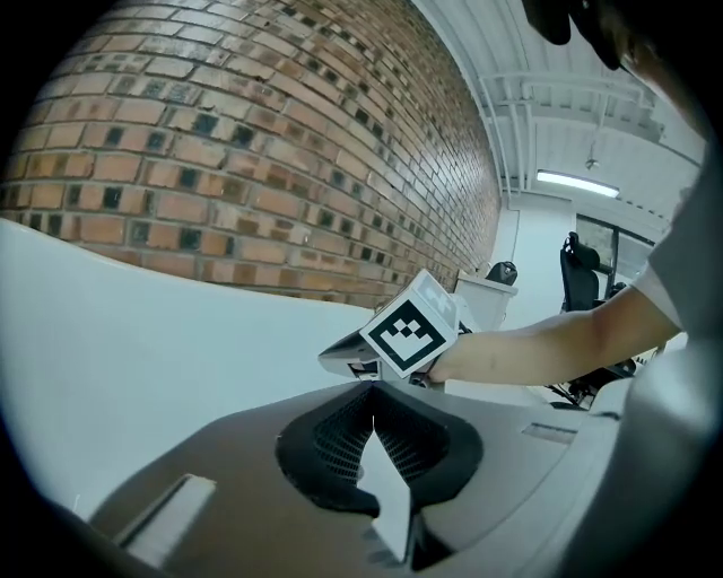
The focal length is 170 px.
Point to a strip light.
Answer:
(575, 183)

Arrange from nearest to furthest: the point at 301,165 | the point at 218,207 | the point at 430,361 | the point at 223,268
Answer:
the point at 430,361 → the point at 218,207 → the point at 223,268 → the point at 301,165

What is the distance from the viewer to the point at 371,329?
0.15 meters

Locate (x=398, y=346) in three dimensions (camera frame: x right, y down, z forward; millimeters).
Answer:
(31, 51, 148)

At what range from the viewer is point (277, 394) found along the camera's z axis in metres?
0.38

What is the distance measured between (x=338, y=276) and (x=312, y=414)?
1.538ft

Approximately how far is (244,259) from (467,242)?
1.54 metres

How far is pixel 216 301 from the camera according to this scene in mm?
273

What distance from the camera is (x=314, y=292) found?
1.572 ft

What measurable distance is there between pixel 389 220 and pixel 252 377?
0.64 metres

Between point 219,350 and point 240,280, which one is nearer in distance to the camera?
point 219,350

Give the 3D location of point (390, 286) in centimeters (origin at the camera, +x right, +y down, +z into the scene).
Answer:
(11.2, -1.6, 71.7)

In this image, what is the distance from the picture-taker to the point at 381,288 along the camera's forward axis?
2.234 feet

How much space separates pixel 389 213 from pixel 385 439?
2.052 ft

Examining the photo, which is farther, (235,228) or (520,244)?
(520,244)

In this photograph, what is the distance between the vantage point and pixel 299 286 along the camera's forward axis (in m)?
0.44

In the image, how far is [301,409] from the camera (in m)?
0.07

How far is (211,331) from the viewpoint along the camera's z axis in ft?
0.88
